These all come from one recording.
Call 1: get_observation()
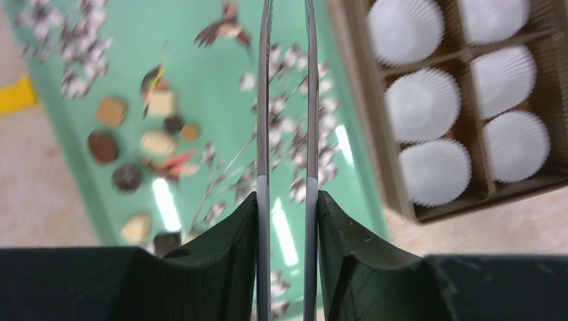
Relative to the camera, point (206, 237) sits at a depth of 8.9 centimeters.
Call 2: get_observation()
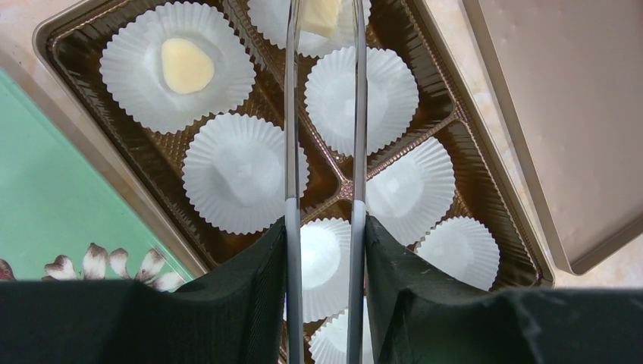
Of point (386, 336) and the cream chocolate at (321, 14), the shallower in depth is point (386, 336).
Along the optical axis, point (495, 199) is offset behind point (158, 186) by 6.0 centimeters.
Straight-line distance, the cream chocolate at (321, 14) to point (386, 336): 20.8 centimeters.
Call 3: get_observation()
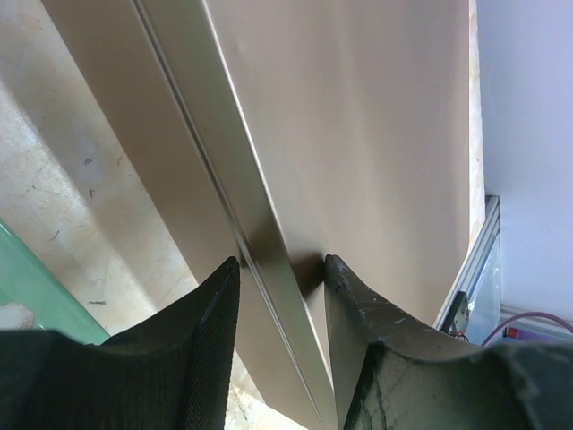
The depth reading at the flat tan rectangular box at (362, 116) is 15.2 centimeters.
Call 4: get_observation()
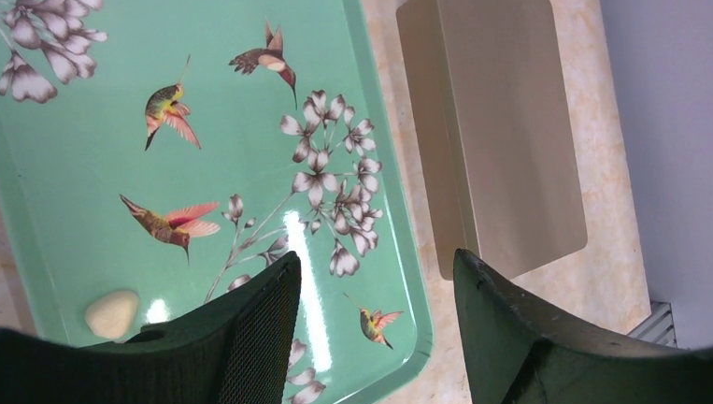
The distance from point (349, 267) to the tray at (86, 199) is 22.1 centimeters.
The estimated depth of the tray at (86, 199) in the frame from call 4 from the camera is 29.1 centimeters.
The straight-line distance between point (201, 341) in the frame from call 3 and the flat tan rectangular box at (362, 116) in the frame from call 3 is 10.9 centimeters.
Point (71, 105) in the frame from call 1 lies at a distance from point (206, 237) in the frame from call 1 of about 31.5 centimeters.
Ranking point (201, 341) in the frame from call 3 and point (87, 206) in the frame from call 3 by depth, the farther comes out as point (87, 206) in the frame from call 3.
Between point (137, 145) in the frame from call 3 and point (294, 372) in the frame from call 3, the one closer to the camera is point (137, 145) in the frame from call 3.
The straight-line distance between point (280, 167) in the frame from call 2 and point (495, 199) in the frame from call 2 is 16.4 centimeters.
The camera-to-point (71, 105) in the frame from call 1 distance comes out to 30.9 centimeters.
